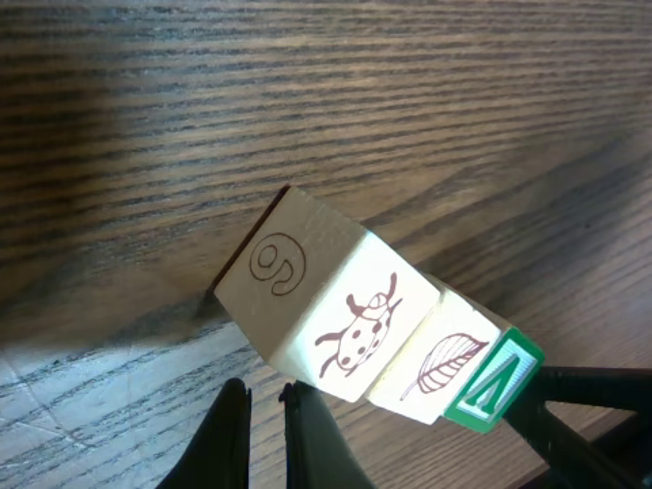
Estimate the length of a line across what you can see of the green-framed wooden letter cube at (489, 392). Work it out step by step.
Real span ≈ 2.9 cm
Edge pixels: (464, 425), (529, 341)
Apparent span = √((529 − 464)² + (425 − 341)²) = 106 px
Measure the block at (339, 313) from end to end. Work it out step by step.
Real span ≈ 4.0 cm
Edge pixels: (247, 239), (391, 355)
Apparent span = √((391 − 247)² + (355 − 239)²) = 185 px
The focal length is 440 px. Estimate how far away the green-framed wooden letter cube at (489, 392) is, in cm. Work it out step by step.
Distance from the camera = focal length × real span ÷ apparent span = 440 × 2.9 ÷ 106 = 12.0 cm
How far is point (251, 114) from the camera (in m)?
0.09
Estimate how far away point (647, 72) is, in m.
0.14
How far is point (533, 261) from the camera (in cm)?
16.1
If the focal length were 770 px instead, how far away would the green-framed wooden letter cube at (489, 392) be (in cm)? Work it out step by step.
Distance from the camera = focal length × real span ÷ apparent span = 770 × 2.9 ÷ 106 = 21.1 cm
